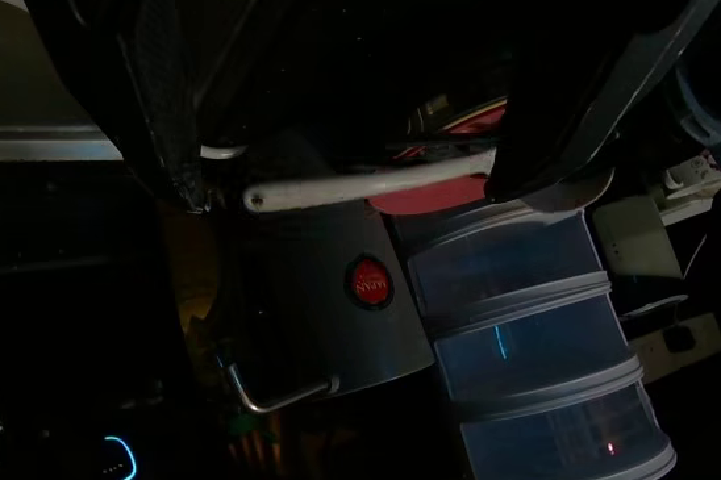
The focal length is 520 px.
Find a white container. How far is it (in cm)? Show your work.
Pixel: (597, 449)
Edges: (474, 475), (662, 431)
Size in pixels = √((662 − 474)² + (475 − 431)²) = 193 px
Physical size ≈ 19.7 cm
Distance = focal length × physical size ÷ size in pixels = 520 × 19.7 ÷ 193 = 53.1 cm
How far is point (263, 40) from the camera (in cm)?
36.8
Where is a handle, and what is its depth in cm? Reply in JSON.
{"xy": [329, 385], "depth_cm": 41.7}
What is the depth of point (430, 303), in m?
0.610
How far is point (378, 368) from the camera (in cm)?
42.3
